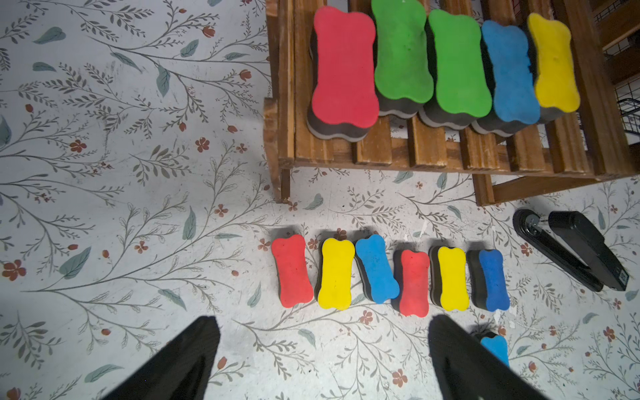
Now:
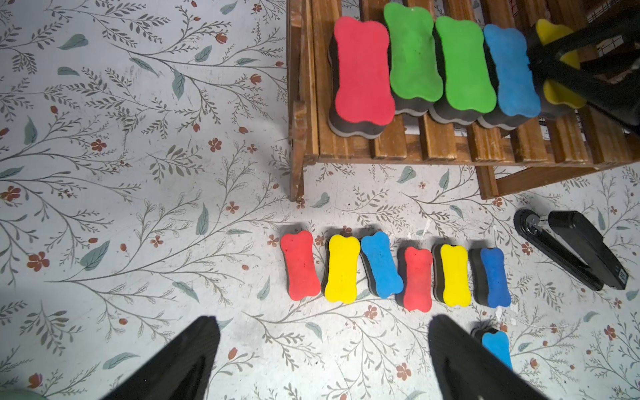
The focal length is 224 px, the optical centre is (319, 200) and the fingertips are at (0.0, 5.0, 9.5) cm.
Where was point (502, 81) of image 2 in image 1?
[499, 83]
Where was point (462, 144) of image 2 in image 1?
[454, 150]
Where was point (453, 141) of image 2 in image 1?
[444, 147]
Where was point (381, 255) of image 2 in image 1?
[377, 259]
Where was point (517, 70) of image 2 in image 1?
[516, 71]
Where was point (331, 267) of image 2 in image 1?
[325, 271]
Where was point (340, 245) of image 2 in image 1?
[334, 248]
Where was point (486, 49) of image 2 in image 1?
[483, 48]
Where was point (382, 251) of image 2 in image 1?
[377, 254]
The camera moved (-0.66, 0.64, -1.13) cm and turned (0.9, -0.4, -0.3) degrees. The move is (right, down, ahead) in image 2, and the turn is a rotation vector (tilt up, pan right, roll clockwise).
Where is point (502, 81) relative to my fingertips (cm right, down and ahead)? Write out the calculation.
Same point in image 1: (499, 83)
Lens distortion: small
Corrected for the turn = (499, 83) rotated by (-0.9, 0.4, 0.3) degrees = (501, 88)
Disparity in y = 88 - 81 = 7 px, too small to triangulate
Depth by eye ≈ 15.9 cm
Right of the camera ≈ 13.0 cm
Down from the camera ≈ -7.9 cm
From the fingertips = (right, down, depth) - fingertips = (13.0, -7.9, 15.9) - (0.0, 5.0, 9.5) = (13.0, -12.9, 6.4) cm
Is that point where the fingertips would close? no
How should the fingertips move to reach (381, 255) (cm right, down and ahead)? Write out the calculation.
Same point in image 1: (377, 259)
Lens distortion: small
Corrected for the turn = (377, 259) rotated by (-0.9, 0.4, 0.3) degrees = (379, 263)
Disparity in y = 263 - 255 = 8 px, too small to triangulate
Depth by eye ≈ 27.3 cm
Right of the camera ≈ 7.6 cm
Down from the camera ≈ 6.3 cm
From the fingertips = (right, down, depth) - fingertips = (7.6, 6.3, 27.3) - (0.0, 5.0, 9.5) = (7.6, 1.3, 17.8) cm
Is that point where the fingertips would close? no
